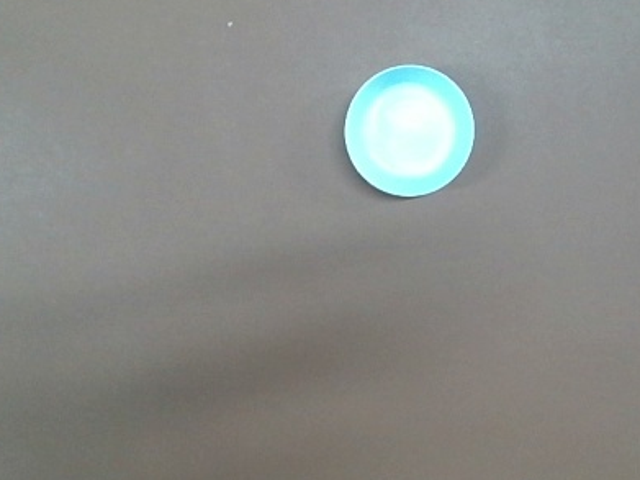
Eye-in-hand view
<question>For a two-finger grasp, how wide is the blue bowl?</question>
<answer>5 inches</answer>
